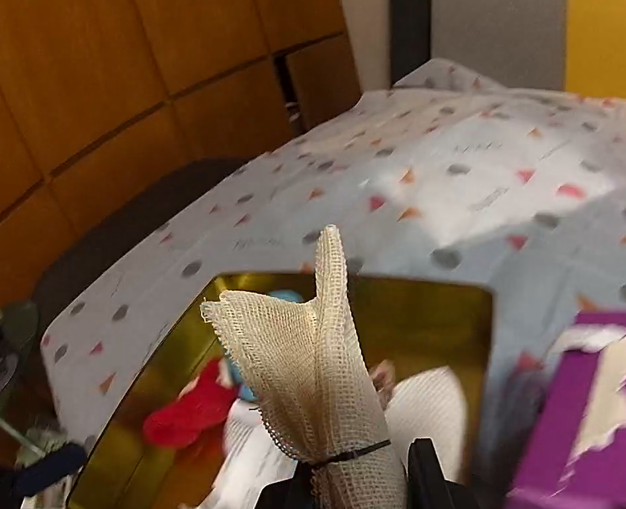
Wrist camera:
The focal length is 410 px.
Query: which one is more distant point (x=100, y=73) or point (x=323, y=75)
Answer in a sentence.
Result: I think point (x=323, y=75).
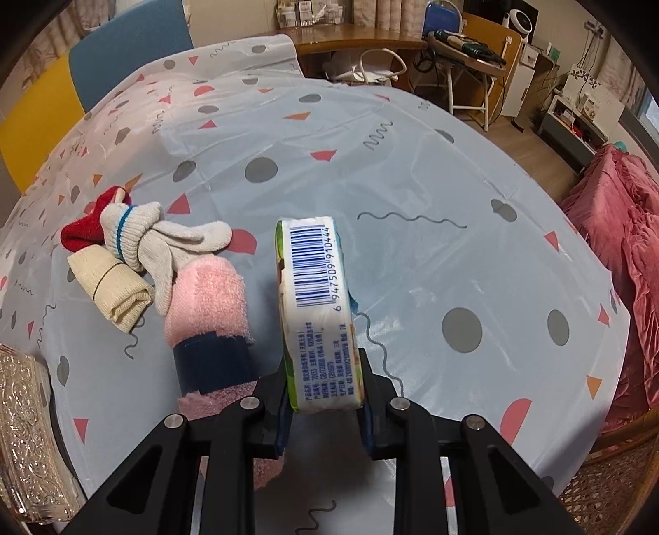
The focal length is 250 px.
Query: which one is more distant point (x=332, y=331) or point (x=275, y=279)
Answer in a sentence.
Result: I think point (x=275, y=279).
